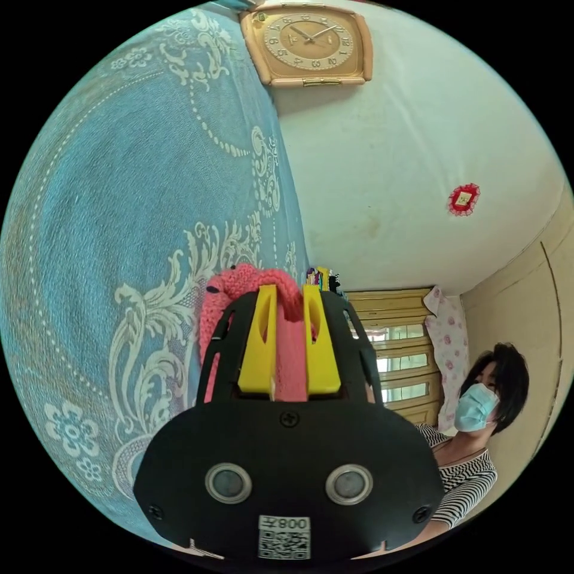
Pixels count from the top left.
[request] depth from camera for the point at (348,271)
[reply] 66.1 inches.
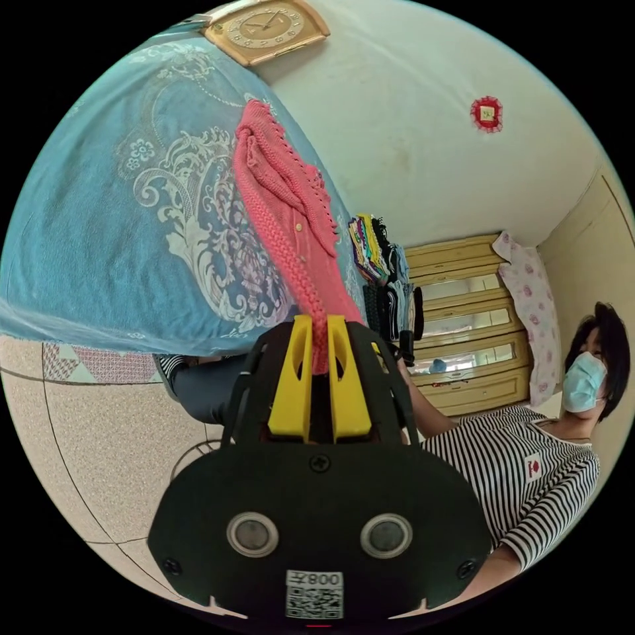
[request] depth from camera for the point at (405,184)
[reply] 42.6 inches.
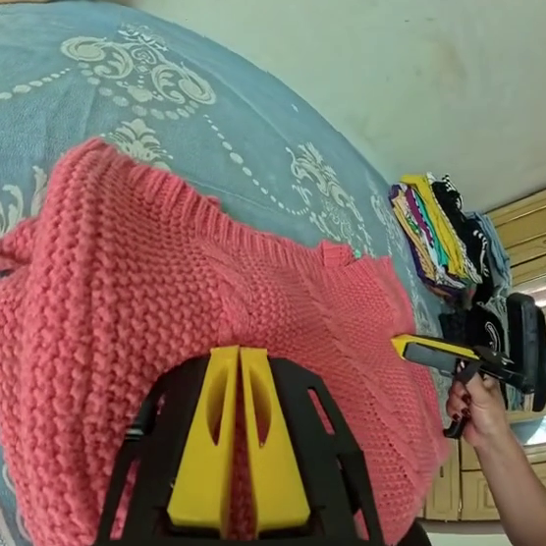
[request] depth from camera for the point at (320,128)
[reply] 31.2 inches.
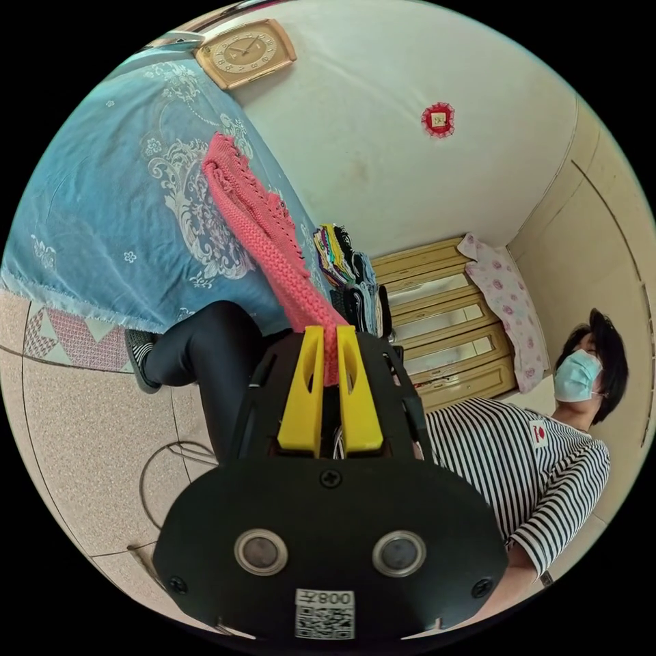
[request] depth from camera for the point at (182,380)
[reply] 15.9 inches.
